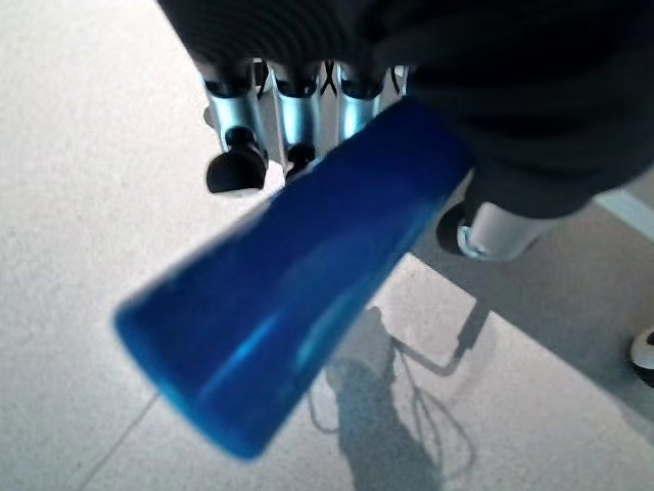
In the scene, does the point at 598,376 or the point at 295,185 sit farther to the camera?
the point at 598,376

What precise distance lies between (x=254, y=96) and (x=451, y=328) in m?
0.359

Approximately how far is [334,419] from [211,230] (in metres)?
0.263

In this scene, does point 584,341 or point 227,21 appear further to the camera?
point 584,341

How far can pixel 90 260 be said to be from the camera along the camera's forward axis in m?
0.364

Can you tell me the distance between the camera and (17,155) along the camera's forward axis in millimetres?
397

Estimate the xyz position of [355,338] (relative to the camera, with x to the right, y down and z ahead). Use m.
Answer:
(0.024, 0.087, 0.374)

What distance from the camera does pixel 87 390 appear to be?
317 millimetres

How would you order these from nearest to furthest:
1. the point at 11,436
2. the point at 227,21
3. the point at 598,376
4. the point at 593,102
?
the point at 593,102, the point at 227,21, the point at 11,436, the point at 598,376

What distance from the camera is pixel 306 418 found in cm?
33.9

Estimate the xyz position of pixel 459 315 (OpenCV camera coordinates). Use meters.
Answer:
(0.157, 0.065, 0.404)

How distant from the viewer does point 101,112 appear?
0.439 m

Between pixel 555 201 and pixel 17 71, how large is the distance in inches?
26.22

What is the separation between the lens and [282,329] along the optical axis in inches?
2.57

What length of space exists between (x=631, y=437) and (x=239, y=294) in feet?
1.754

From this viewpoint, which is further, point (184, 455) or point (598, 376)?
point (598, 376)

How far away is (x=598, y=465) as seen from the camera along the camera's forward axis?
14.45 inches

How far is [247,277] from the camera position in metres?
0.066

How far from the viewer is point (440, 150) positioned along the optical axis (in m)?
0.083

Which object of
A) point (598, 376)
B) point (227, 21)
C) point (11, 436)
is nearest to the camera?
point (227, 21)

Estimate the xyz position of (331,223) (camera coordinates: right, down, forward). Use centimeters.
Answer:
(-0.1, -1.0, 7.6)

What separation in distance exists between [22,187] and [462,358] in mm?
565

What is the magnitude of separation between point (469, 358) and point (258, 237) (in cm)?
38.4
